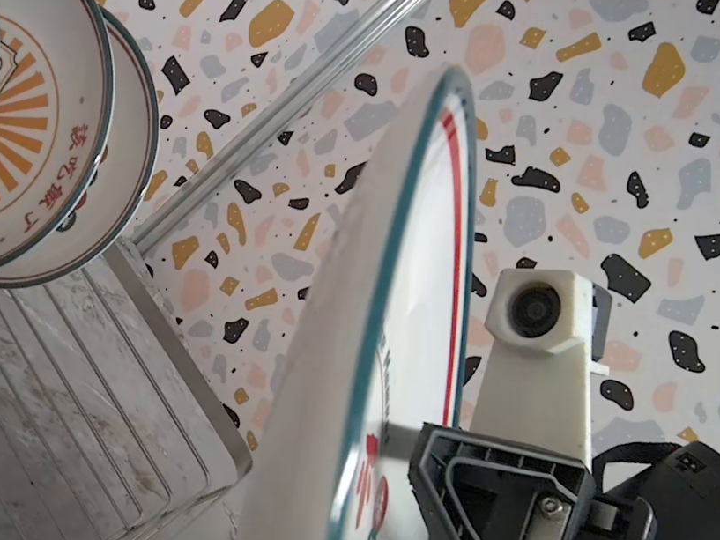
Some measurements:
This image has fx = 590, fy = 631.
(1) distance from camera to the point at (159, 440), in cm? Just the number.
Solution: 53.1
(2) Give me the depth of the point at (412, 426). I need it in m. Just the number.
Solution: 0.217
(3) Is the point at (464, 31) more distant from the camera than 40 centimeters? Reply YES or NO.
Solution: YES.
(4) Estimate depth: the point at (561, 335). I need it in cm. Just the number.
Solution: 26.3
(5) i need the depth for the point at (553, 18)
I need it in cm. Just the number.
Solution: 89.6
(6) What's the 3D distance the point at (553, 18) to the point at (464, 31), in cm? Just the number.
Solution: 10.8
